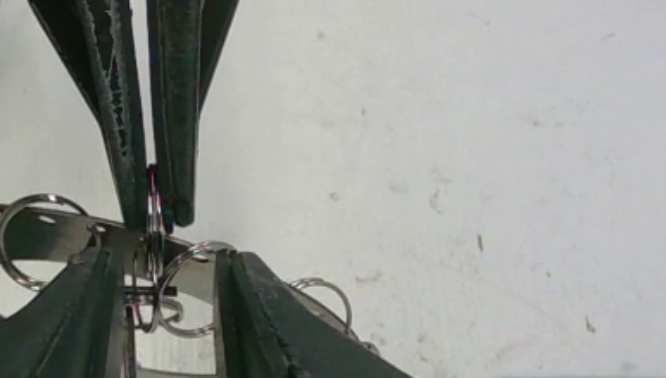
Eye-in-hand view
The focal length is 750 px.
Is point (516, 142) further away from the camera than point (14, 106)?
Yes
